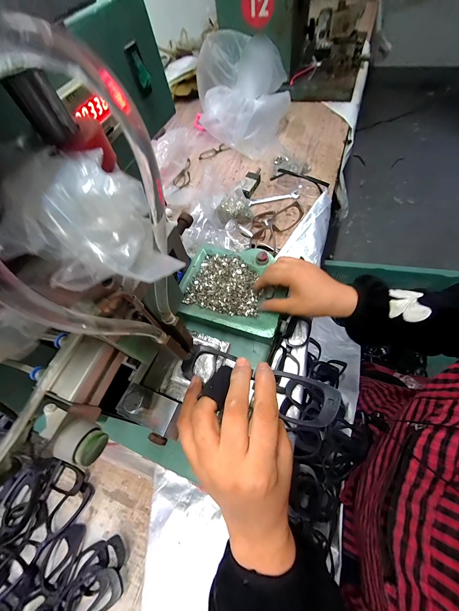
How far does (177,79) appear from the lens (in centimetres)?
117.1

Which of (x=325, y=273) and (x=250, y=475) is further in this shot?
(x=325, y=273)

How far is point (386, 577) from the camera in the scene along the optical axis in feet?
0.698

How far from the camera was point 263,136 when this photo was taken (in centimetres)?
100.9

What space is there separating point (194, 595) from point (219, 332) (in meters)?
0.337

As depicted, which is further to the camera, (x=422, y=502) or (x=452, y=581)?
(x=422, y=502)

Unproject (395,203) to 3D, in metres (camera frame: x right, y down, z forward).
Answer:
(1.435, -0.887, 2.115)

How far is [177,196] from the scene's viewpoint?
0.707m

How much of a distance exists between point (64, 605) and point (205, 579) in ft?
0.629

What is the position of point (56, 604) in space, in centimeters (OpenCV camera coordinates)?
(-22.6, 39.2, 31.9)

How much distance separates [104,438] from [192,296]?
313 millimetres

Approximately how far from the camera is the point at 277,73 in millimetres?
1637

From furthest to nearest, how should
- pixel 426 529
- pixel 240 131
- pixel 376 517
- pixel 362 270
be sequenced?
pixel 362 270 > pixel 240 131 > pixel 376 517 > pixel 426 529

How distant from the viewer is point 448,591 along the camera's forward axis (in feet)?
0.545

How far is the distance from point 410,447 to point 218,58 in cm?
165.1

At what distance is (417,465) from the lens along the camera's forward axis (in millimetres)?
228

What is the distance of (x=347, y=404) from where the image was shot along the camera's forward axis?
467mm

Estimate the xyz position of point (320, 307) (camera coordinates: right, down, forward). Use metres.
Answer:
(0.131, 0.003, 0.349)

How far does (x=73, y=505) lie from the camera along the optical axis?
0.384 metres

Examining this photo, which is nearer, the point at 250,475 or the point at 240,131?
the point at 250,475

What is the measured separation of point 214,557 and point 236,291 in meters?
0.375

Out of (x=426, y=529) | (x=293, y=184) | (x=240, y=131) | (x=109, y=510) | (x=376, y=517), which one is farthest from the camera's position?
(x=240, y=131)

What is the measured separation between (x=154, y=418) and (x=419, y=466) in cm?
25.0
